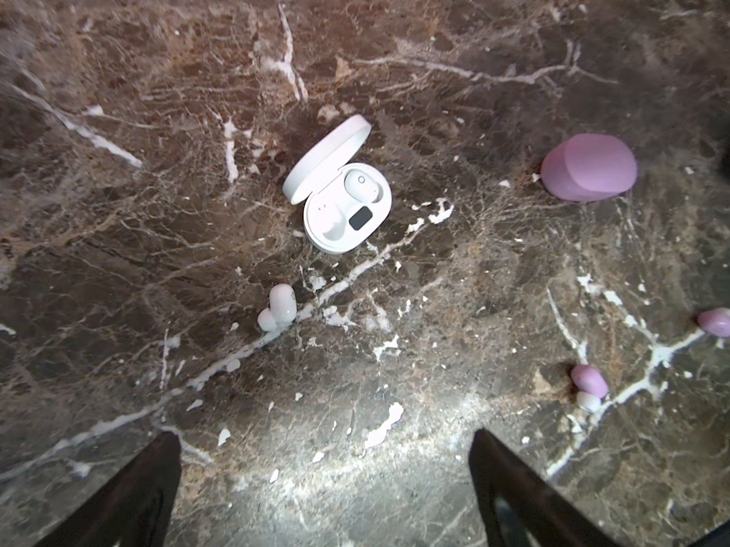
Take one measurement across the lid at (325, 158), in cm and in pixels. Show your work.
Real span: about 5.6 cm
Opposite edges: (287, 197), (365, 119)
Apparent span = sqrt((365 - 287)^2 + (197 - 119)^2) = 110 px
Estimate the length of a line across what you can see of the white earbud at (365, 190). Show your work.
Real span: about 2.3 cm
Opposite edges: (346, 175), (377, 199)
Apparent span = sqrt((377 - 346)^2 + (199 - 175)^2) = 39 px
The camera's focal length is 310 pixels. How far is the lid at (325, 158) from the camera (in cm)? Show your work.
Distance = focal length * real span / apparent span = 310 * 5.6 / 110 = 15.8 cm
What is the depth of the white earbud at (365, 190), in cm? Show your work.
Distance = focal length * real span / apparent span = 310 * 2.3 / 39 = 18.3 cm
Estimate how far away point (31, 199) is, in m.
0.18
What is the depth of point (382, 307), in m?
0.20
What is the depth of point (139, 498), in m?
0.07
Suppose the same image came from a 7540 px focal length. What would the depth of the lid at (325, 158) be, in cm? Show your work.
Distance = focal length * real span / apparent span = 7540 * 5.6 / 110 = 383.9 cm
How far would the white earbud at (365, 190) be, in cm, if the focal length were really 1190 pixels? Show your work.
Distance = focal length * real span / apparent span = 1190 * 2.3 / 39 = 70.2 cm
